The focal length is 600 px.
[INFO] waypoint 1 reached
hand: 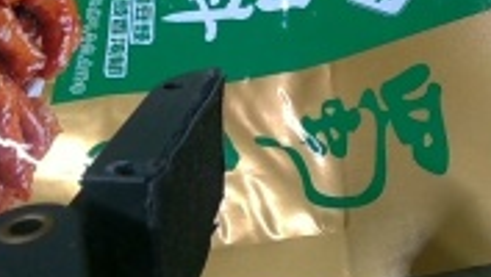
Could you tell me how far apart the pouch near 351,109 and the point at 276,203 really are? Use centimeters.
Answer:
2.9 cm.
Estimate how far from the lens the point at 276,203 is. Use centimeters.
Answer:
14.9 cm.
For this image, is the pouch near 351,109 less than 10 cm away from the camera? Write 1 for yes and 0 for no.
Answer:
0
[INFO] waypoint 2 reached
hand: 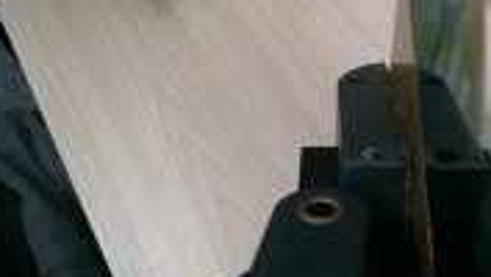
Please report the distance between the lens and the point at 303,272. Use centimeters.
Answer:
6.3 cm.
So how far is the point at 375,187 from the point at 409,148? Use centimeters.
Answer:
0.8 cm.
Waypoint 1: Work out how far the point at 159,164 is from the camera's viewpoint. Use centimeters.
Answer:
7.4 cm.
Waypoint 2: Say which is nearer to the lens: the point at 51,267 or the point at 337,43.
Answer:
The point at 337,43.
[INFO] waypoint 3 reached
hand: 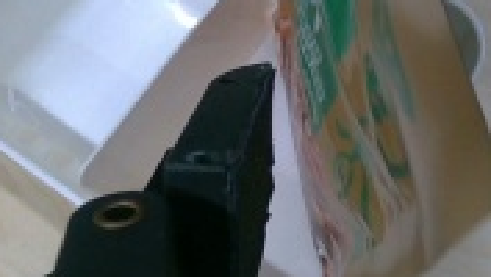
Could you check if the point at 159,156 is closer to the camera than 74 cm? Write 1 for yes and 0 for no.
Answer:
1
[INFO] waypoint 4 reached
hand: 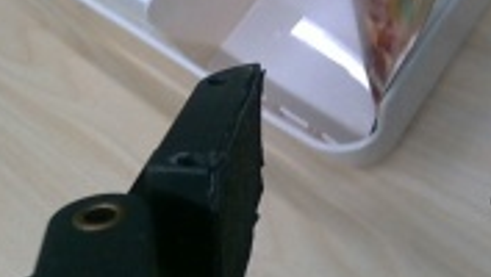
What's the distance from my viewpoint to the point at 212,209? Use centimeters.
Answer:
7.4 cm.
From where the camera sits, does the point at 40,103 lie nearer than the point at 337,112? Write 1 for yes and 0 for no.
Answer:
0
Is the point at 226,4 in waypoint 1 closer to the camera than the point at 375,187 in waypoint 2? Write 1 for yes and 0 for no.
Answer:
0
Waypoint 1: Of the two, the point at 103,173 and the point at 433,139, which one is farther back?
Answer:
The point at 433,139.
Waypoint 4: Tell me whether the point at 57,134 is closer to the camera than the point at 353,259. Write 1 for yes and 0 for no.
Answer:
0
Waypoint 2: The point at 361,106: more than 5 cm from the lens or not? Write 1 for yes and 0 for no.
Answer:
1
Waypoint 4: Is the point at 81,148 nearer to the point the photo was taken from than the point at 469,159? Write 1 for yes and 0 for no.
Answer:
0
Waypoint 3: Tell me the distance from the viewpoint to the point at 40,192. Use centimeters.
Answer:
33.1 cm.
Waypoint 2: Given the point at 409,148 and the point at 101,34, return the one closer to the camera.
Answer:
The point at 409,148.
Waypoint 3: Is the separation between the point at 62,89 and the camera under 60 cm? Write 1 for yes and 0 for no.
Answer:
1
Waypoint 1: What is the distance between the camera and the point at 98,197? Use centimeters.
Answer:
7.2 cm.
